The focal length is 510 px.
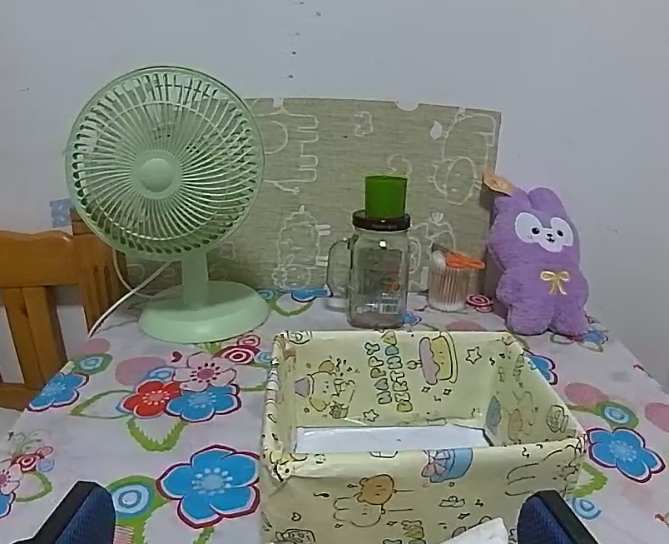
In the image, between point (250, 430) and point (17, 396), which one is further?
point (17, 396)

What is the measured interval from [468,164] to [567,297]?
23.8cm

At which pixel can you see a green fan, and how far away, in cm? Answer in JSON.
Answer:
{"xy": [168, 194], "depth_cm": 49.7}

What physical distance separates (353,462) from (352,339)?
15.0 centimetres

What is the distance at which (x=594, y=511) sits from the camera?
32.7 centimetres

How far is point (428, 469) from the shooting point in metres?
0.26

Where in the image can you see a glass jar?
(378, 269)

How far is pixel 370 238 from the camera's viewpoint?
2.016 ft

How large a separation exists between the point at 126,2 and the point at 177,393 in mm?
561

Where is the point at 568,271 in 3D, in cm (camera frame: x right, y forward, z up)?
(31.4, 64.0, 0.9)

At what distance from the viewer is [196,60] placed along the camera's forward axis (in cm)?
66.8

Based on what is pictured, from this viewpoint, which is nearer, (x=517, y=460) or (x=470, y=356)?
(x=517, y=460)

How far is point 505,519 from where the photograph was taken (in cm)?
28.2

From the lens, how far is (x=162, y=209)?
50.4 cm

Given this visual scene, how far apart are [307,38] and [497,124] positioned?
0.968ft

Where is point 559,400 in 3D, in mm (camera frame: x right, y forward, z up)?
(150, 310, -81)

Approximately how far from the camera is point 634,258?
2.526ft

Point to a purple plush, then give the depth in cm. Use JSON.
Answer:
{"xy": [538, 261], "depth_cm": 64.0}

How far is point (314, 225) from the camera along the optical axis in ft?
2.46

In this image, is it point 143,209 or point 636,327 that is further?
point 636,327
